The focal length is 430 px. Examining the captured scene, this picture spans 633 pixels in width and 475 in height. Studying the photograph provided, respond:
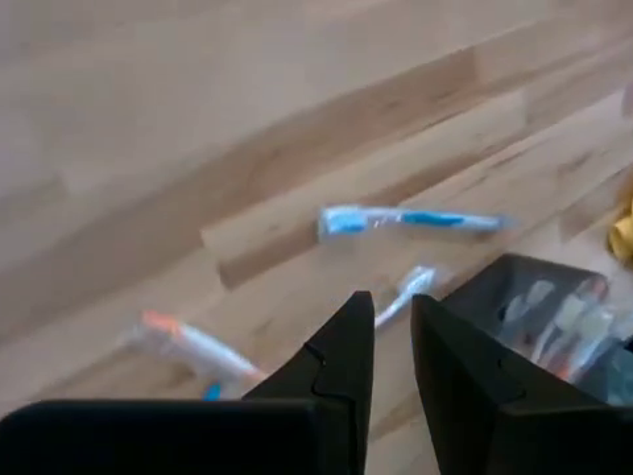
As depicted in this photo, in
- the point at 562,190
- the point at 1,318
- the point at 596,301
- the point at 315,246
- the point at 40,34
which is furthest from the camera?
the point at 562,190

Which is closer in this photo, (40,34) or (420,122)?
(40,34)

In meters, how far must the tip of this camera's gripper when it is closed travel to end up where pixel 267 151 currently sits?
0.173

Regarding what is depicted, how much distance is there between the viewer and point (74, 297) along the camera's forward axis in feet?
0.772

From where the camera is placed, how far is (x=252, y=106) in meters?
0.246

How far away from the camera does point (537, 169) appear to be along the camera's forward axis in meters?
0.380

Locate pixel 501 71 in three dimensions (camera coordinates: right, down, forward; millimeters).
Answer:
(145, -130, 324)

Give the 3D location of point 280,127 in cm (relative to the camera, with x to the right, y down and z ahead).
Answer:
(-2.1, -6.6, 25.7)

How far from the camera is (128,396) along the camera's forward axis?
266mm

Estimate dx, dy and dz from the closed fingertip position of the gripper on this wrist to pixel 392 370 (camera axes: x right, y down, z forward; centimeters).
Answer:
(4.8, 9.6, 26.0)

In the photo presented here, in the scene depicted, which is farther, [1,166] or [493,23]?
[493,23]

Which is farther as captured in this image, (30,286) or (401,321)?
(401,321)

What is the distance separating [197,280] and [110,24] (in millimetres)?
140

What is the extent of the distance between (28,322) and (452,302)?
0.988 ft

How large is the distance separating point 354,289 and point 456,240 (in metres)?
0.104

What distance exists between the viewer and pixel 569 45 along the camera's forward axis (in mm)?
350

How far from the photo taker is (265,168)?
0.261 m

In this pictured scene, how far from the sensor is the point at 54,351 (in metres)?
0.238

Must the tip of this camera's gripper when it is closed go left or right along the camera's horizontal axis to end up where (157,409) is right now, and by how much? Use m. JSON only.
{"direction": "left", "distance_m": 0.032}

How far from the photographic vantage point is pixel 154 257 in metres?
0.248

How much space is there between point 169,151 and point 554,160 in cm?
34.1

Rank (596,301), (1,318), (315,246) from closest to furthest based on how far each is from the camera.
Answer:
(1,318), (315,246), (596,301)

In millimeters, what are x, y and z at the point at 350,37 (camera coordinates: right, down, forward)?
(21, -122, 260)

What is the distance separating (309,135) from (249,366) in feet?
0.526

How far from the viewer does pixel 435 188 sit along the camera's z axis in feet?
1.078

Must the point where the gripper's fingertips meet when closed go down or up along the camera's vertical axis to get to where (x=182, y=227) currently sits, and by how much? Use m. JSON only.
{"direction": "up", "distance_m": 0.026}

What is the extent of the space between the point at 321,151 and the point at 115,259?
0.135 meters
